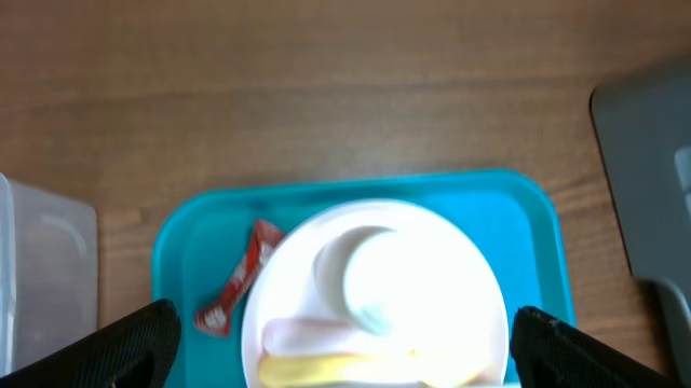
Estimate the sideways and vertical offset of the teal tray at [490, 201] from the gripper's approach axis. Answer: Right by 11.6 centimeters, then down by 5.6 centimeters
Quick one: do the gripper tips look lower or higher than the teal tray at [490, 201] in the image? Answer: Lower
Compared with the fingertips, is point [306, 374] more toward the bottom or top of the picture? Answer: Bottom
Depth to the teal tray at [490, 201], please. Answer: 28.1 centimeters
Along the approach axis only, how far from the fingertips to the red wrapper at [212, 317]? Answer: 10.5 centimeters
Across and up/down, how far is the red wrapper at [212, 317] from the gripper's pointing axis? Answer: Left by 9.1 centimeters, then down by 10.6 centimeters
